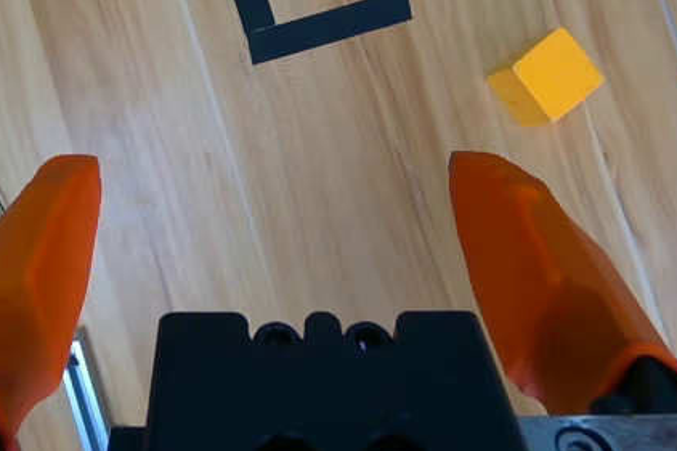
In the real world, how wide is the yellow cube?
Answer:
Best guess: 0.050 m.
